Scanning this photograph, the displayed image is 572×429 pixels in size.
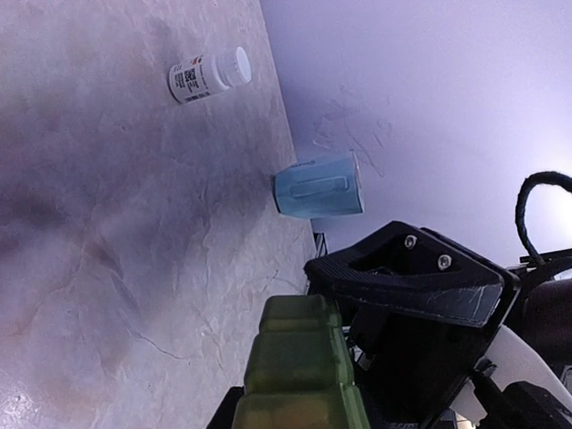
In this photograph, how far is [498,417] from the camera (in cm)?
11.0

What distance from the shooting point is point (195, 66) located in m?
0.247

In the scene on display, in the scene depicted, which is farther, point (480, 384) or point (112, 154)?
point (112, 154)

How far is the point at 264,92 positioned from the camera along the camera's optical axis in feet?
1.658

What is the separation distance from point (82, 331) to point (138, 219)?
0.080m

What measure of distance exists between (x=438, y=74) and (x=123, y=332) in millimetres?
648

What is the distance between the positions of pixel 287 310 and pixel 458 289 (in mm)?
68

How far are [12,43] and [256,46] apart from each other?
0.419m

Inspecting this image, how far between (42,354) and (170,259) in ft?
0.385

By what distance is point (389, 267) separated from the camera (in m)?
0.157

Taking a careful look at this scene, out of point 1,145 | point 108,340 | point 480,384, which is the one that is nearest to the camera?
point 1,145

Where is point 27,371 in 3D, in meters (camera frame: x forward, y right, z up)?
(0.112, -0.107, -0.064)

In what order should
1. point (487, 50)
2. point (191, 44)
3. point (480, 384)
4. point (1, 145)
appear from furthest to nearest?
1. point (487, 50)
2. point (191, 44)
3. point (480, 384)
4. point (1, 145)

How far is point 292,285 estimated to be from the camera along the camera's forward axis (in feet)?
1.637

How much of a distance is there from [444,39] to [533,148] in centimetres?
28.9

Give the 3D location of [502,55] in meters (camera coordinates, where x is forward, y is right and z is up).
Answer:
(0.547, 0.407, 0.303)

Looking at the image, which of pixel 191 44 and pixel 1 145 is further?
pixel 191 44

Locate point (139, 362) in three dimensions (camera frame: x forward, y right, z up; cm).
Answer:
(18.2, -8.4, -8.4)

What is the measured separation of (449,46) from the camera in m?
0.566

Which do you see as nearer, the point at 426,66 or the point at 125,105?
the point at 125,105

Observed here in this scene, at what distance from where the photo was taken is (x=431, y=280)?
0.125 meters

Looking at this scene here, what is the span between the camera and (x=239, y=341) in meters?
0.311

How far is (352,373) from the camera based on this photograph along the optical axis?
0.239ft
